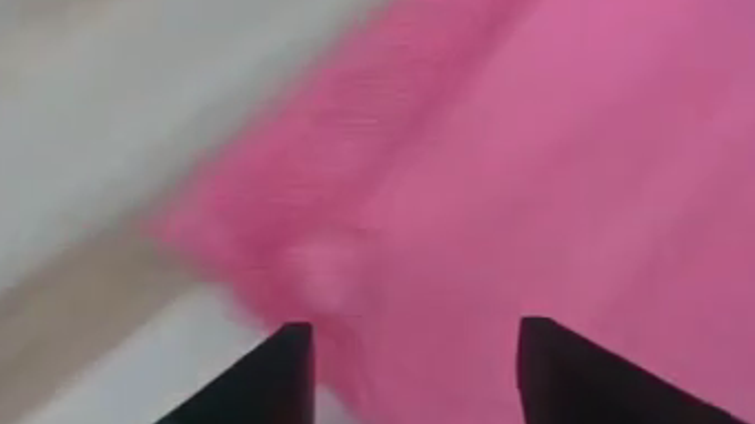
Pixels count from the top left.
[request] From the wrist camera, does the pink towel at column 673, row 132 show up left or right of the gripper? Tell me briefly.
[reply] Right!
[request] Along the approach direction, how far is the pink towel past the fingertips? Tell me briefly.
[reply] Approximately 8.8 centimetres.
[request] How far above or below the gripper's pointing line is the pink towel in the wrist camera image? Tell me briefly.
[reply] Approximately 1.5 centimetres up.
